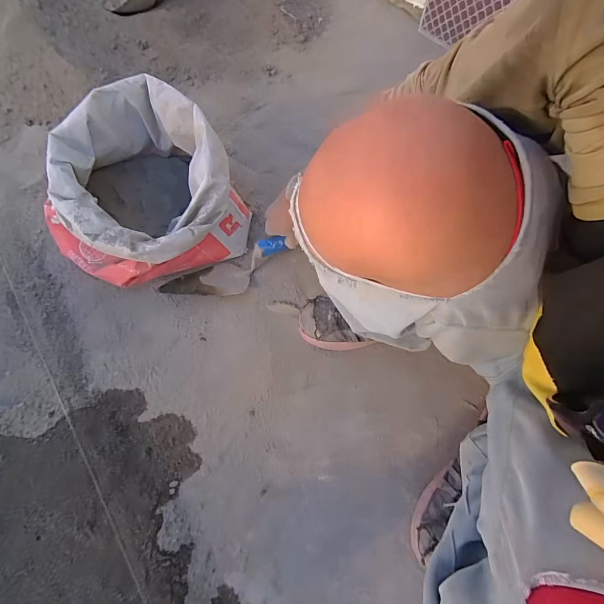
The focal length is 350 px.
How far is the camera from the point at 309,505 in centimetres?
52.7

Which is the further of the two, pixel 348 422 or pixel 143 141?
pixel 143 141

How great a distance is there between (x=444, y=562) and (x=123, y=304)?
604mm

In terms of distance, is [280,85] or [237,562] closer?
[237,562]

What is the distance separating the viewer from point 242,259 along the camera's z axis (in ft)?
2.285

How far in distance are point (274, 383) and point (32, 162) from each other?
75.7 centimetres

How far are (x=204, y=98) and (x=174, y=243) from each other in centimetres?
53.6

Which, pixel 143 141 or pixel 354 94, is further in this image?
pixel 354 94

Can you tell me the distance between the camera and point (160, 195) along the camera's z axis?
2.259 feet

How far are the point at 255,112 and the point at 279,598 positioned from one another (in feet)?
3.088

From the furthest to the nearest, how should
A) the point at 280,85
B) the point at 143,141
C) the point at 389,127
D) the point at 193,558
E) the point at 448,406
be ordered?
the point at 280,85
the point at 143,141
the point at 448,406
the point at 193,558
the point at 389,127

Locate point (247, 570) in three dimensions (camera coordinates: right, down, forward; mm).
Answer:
(-73, 363, 497)

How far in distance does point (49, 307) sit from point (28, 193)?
0.299 metres

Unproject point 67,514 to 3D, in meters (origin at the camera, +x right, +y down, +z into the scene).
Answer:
(-0.325, 0.295, 0.514)

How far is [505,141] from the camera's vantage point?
189 millimetres

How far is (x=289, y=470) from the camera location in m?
0.543

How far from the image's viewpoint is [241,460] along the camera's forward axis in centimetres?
54.9

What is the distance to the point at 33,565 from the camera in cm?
49.1

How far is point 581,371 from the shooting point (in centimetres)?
24.8

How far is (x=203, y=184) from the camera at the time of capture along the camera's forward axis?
571 millimetres

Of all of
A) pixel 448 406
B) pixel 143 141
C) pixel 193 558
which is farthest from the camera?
pixel 143 141

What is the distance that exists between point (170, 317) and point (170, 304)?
26mm

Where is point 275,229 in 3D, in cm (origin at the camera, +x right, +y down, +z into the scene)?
(-4.2, -11.9, 57.7)
